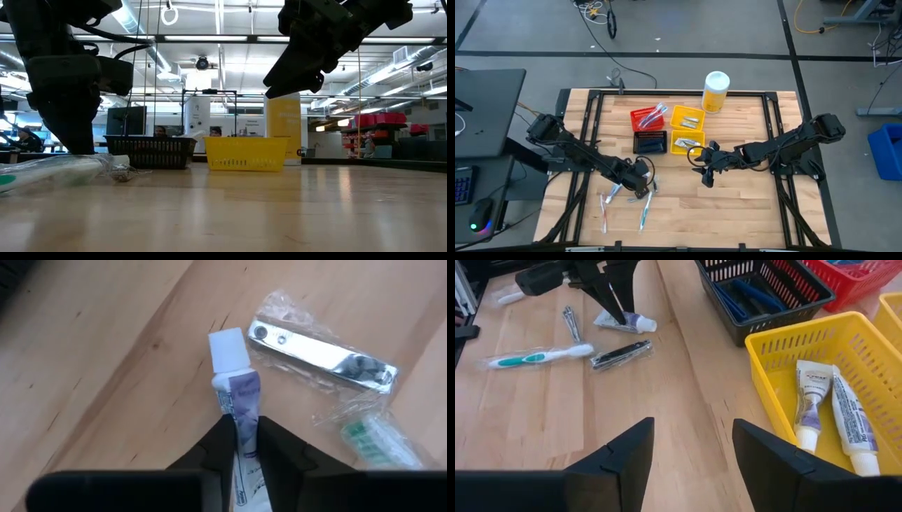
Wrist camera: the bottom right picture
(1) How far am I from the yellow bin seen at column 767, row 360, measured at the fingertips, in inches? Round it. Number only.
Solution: 6
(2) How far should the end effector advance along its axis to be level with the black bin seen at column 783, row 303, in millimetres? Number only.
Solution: 227
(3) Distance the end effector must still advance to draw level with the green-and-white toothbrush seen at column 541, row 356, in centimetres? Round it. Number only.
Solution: 20
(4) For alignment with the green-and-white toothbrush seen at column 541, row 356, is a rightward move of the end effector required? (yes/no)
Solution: No
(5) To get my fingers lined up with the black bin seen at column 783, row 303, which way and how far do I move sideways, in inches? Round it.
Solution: right: 5
